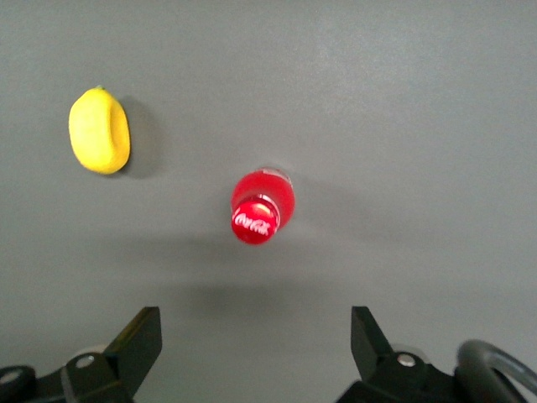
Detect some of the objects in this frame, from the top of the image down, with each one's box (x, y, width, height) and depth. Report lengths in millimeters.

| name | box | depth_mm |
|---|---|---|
| yellow mango | [69, 86, 61, 89] | 311 |
| red coca-cola bottle | [231, 168, 64, 77] | 182 |

